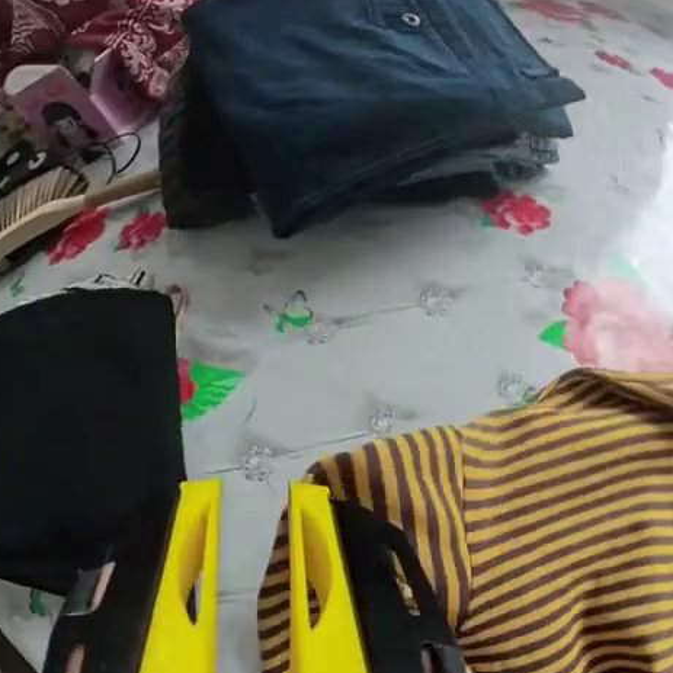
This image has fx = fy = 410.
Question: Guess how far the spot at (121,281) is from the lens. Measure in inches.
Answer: 19.6 in

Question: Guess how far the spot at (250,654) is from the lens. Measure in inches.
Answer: 10.2 in

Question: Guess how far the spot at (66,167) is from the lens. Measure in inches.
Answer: 22.6 in

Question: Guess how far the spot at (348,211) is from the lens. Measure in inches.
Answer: 19.7 in

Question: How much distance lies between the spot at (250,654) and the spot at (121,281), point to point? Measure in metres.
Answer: 0.468 m

